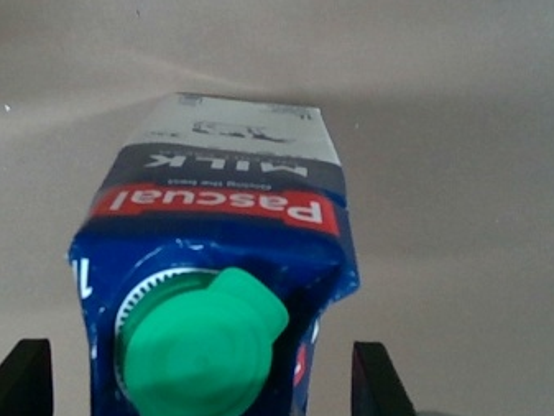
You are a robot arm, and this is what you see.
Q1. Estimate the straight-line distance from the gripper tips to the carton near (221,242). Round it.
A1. Roughly 6 cm.

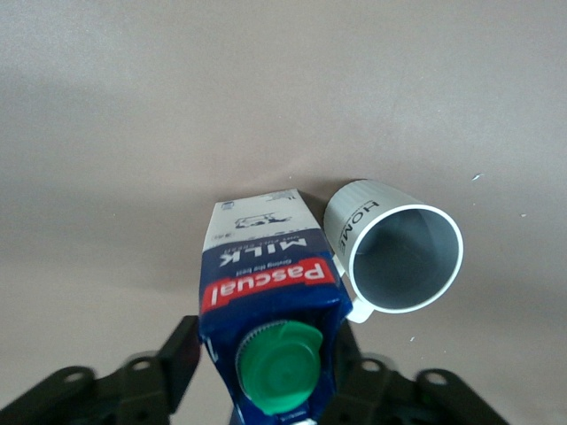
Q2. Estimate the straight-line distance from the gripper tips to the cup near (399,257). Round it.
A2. Roughly 17 cm.

